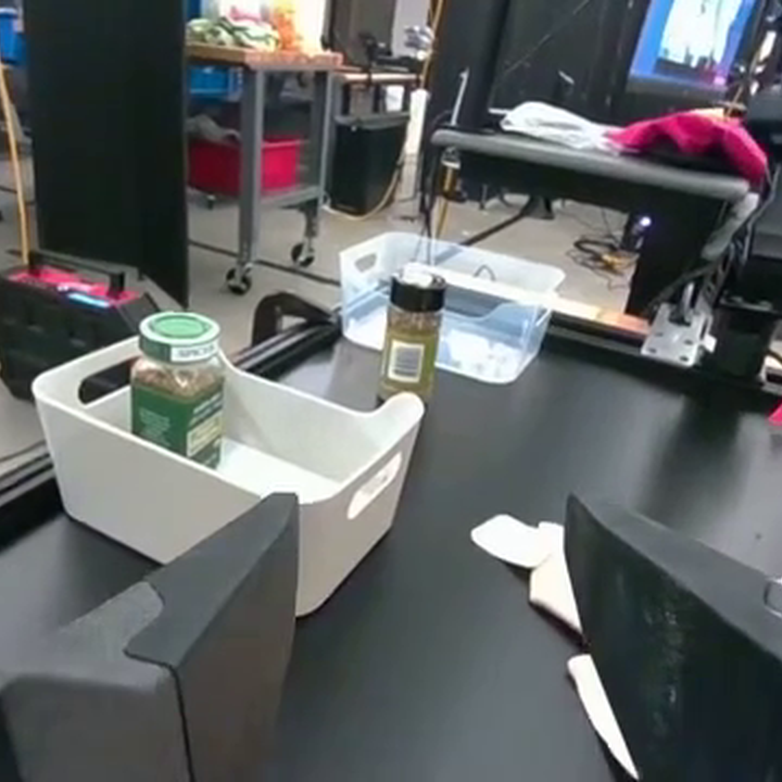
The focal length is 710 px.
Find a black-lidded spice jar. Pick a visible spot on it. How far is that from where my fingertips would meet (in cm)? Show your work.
Where the fingertips would meet: pixel (436, 520), depth ≈ 11.0 cm
Black-lidded spice jar: pixel (415, 285), depth ≈ 53.9 cm
Ahead = object depth - fingertip depth = 53.9 - 11.0 = 42.9 cm
Right of the fingertips ≈ 2.4 cm
Down from the fingertips ≈ -10.5 cm
Straight-line distance = √(ahead² + right² + down²) = √(42.9² + 2.4² + (-10.5)²) = 44.2 cm
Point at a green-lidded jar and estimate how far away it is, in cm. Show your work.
Pixel: (179, 368)
Edge pixels: (130, 387), (222, 390)
Apparent span = √((222 - 130)² + (390 - 387)²) = 92 px
Actual span ≈ 5.2 cm
Distance = focal length · actual span / apparent span = 710 · 5.2 / 92 = 40.1 cm
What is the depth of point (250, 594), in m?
0.078
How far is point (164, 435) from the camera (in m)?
0.415
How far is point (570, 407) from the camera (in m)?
0.617
